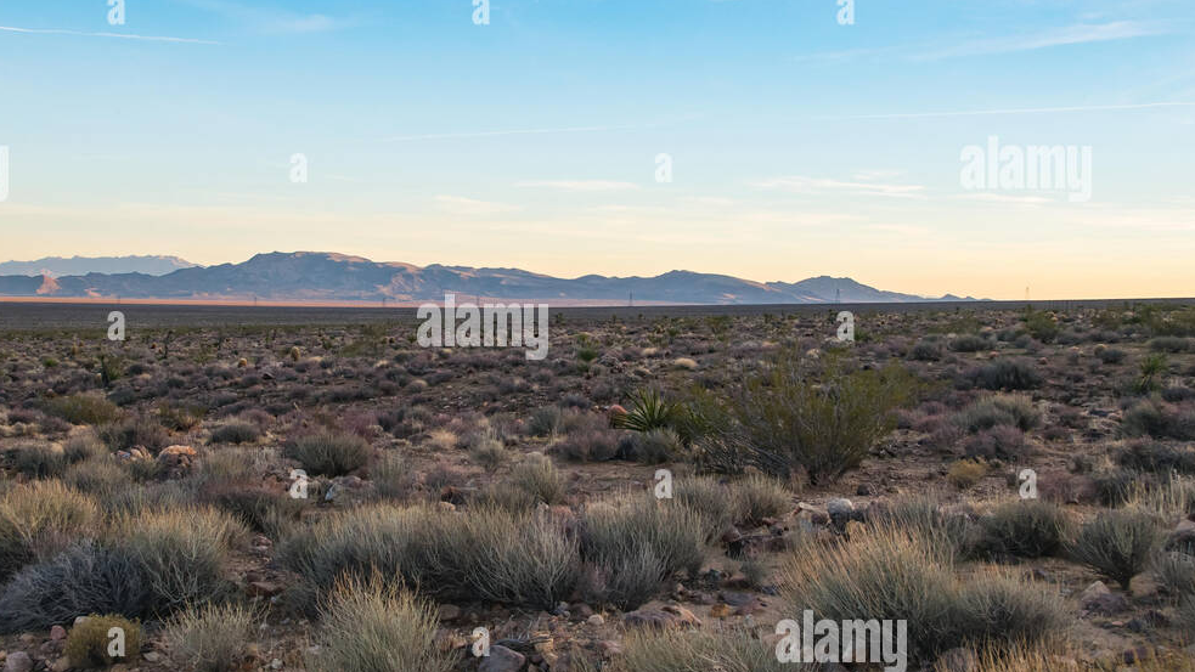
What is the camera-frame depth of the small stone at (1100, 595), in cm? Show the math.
Edge pixels: (1079, 597), (1126, 604)
Physical size across the view ≈ 30.9 cm
Size in the image = √((1126 - 1079)² + (604 - 597)²) = 48 px
Focal length ≈ 890 px
Distance = focal length · physical size / size in the image = 890 · 30.9 / 48 = 572.9 cm
